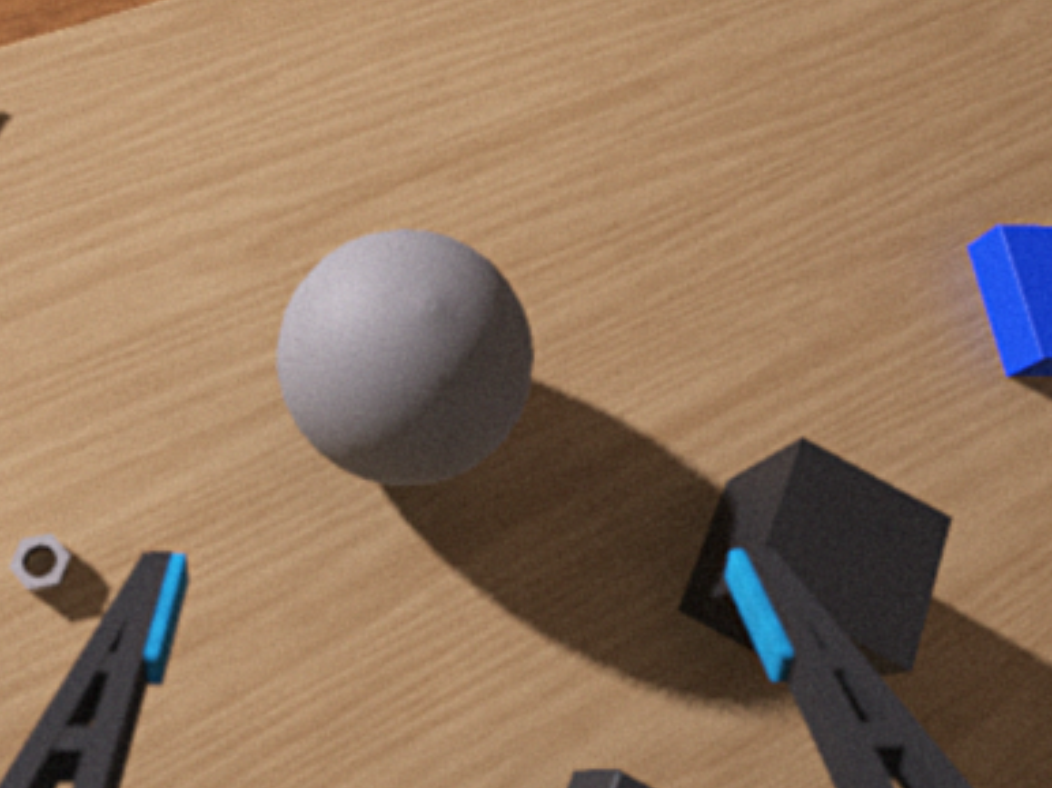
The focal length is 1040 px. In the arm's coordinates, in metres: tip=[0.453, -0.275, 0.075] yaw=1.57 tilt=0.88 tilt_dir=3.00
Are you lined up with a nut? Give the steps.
Nut: at (28, 552)
Spot straight below the gripper: (344, 660)
Offset right in the image ≈ -0.082 m
Offset up in the image ≈ 0.025 m
Image right, in the arm's axes = (cos(yaw), sin(yaw)) = (cos(1.57), sin(1.57)) = (0.001, 1.000)
Image up, in the arm's axes = (-sin(yaw), cos(yaw)) = (-1.000, 0.001)
Move = offset right × image right + offset up × image up = -0.082 × (0.001, 1.000) + 0.025 × (-1.000, 0.001) = (-0.025, -0.082) m
New position = tip + move = (0.453, -0.275) + (-0.025, -0.082) = (0.428, -0.357) m
Distance to move = √((-0.025)² + (-0.082)²) = 0.086 m
Lined up (within 0.02 m)? 0.086 ≥ 0.02, so no
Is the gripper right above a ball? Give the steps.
Ball: at (404, 358)
Spot straight below the gripper: (344, 660)
Offset right in the image ≈ 0.005 m
Offset up in the image ≈ 0.060 m
Image right, in the arm's axes = (cos(yaw), sin(yaw)) = (cos(1.57), sin(1.57)) = (0.001, 1.000)
Image up, in the arm's axes = (-sin(yaw), cos(yaw)) = (-1.000, 0.001)
Move = offset right × image right + offset up × image up = 0.005 × (0.001, 1.000) + 0.060 × (-1.000, 0.001) = (-0.060, 0.005) m
New position = tip + move = (0.453, -0.275) + (-0.060, 0.005) = (0.393, -0.270) m
Distance to move = √((-0.060)² + 0.005²) = 0.060 m
Lined up (within 0.02 m)? 0.060 ≥ 0.02, so no
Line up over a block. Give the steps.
Block: at (832, 549)
Spot straight below the gripper: (344, 660)
Offset right in the image ≈ 0.117 m
Offset up in the image ≈ 0.023 m
Image right, in the arm's axes = (cos(yaw), sin(yaw)) = (cos(1.57), sin(1.57)) = (0.001, 1.000)
Image up, in the arm's axes = (-sin(yaw), cos(yaw)) = (-1.000, 0.001)
Move = offset right × image right + offset up × image up = 0.117 × (0.001, 1.000) + 0.023 × (-1.000, 0.001) = (-0.023, 0.117) m
New position = tip + move = (0.453, -0.275) + (-0.023, 0.117) = (0.430, -0.158) m
Distance to move = √((-0.023)² + 0.117²) = 0.119 m
Lined up before the move (within 0.02 m)? 0.119 ≥ 0.02, so no
